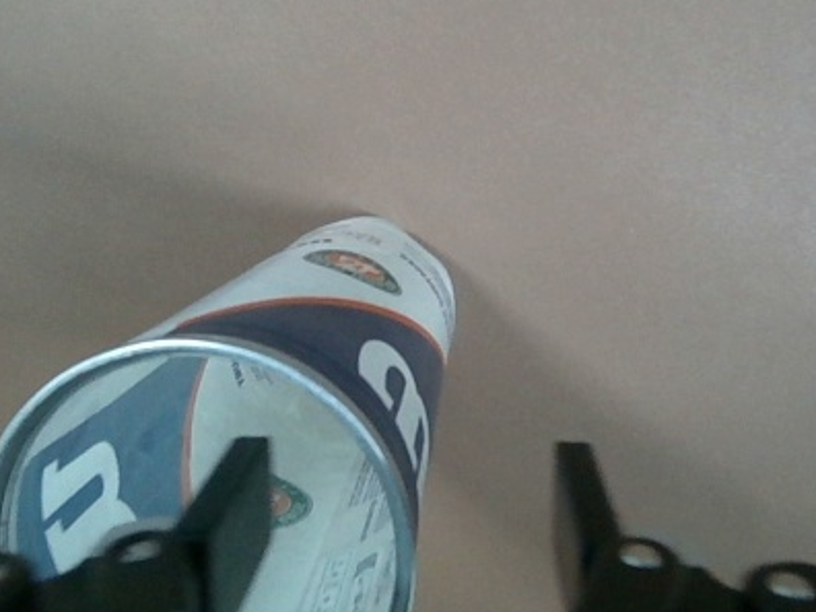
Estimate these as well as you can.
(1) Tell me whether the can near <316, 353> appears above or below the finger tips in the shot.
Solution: above
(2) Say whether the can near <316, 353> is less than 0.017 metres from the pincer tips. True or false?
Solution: false
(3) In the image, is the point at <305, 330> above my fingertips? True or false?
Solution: true
